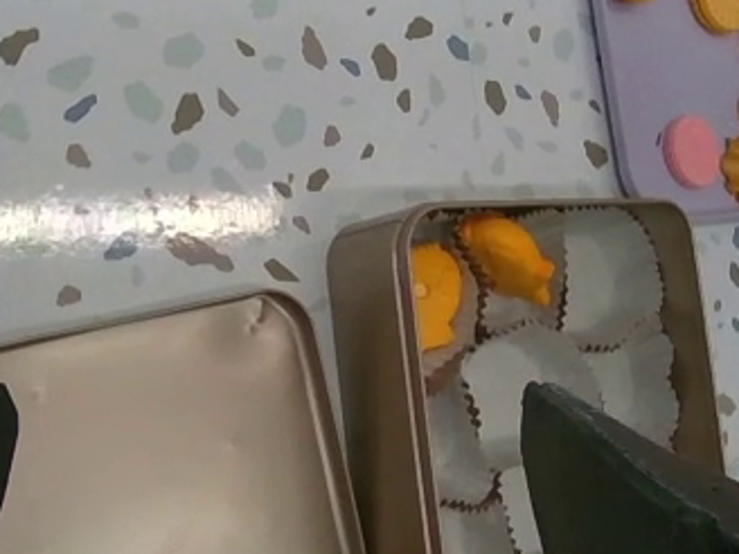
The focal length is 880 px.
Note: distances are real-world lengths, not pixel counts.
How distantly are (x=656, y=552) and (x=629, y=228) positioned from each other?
0.378 m

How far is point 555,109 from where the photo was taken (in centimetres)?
49.2

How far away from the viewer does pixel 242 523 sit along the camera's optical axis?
0.361 meters

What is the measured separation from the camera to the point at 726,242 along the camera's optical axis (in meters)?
0.564

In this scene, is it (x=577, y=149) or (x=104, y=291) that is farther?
(x=577, y=149)

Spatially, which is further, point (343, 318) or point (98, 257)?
point (343, 318)

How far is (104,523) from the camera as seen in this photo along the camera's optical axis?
1.083 ft

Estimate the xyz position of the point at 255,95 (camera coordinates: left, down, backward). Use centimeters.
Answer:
(5.1, -8.1, -38.7)

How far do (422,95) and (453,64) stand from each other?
0.029 meters

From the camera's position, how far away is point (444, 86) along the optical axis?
449 millimetres

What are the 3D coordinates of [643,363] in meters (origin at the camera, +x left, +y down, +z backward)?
(-0.140, 0.044, -0.461)

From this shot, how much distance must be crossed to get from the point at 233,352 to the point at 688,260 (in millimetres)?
238

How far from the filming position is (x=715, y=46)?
0.576 metres

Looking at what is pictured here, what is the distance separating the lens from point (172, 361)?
0.351 metres

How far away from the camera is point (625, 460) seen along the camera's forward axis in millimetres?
106

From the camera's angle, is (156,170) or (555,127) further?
(555,127)

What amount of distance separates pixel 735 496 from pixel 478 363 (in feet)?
1.035
